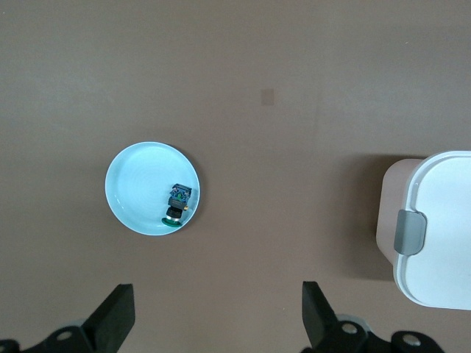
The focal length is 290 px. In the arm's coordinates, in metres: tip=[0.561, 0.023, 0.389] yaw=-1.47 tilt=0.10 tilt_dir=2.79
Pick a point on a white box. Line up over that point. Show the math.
White box: at (442, 235)
Going straight down, the gripper lands at: (241, 175)
Error right in the image ≈ 0.291 m
Error up in the image ≈ -0.068 m
Image right, in the arm's axes = (cos(yaw), sin(yaw)) = (cos(-1.47), sin(-1.47)) = (0.101, -0.995)
Image up, in the arm's axes = (-sin(yaw), cos(yaw)) = (0.995, 0.101)
Move = error right * image right + error up * image up = 0.291 * (0.101, -0.995) + (-0.068) * (0.995, 0.101) = (-0.038, -0.296) m
New position = tip + move = (0.561, 0.023) + (-0.038, -0.296) = (0.523, -0.273) m
Distance to move = sqrt((-0.038)^2 + (-0.296)^2) = 0.298 m
Lined up to begin with (within 0.02 m)? 0.298 >= 0.02, so no
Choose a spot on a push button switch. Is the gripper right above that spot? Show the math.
Push button switch: at (176, 204)
Going straight down, the gripper lands at: (241, 175)
Error right in the image ≈ -0.120 m
Error up in the image ≈ -0.047 m
Image right, in the arm's axes = (cos(yaw), sin(yaw)) = (cos(-1.47), sin(-1.47)) = (0.101, -0.995)
Image up, in the arm's axes = (-sin(yaw), cos(yaw)) = (0.995, 0.101)
Move = error right * image right + error up * image up = -0.120 * (0.101, -0.995) + (-0.047) * (0.995, 0.101) = (-0.059, 0.115) m
New position = tip + move = (0.561, 0.023) + (-0.059, 0.115) = (0.502, 0.138) m
Distance to move = sqrt((-0.059)^2 + 0.115^2) = 0.129 m
Lined up (within 0.02 m)? 0.129 >= 0.02, so no
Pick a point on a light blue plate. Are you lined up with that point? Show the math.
Light blue plate: at (140, 183)
Going straight down, the gripper lands at: (241, 175)
Error right in the image ≈ -0.199 m
Error up in the image ≈ -0.012 m
Image right, in the arm's axes = (cos(yaw), sin(yaw)) = (cos(-1.47), sin(-1.47)) = (0.101, -0.995)
Image up, in the arm's axes = (-sin(yaw), cos(yaw)) = (0.995, 0.101)
Move = error right * image right + error up * image up = -0.199 * (0.101, -0.995) + (-0.012) * (0.995, 0.101) = (-0.032, 0.197) m
New position = tip + move = (0.561, 0.023) + (-0.032, 0.197) = (0.529, 0.220) m
Distance to move = sqrt((-0.032)^2 + 0.197^2) = 0.200 m
Lined up (within 0.02 m)? 0.200 >= 0.02, so no
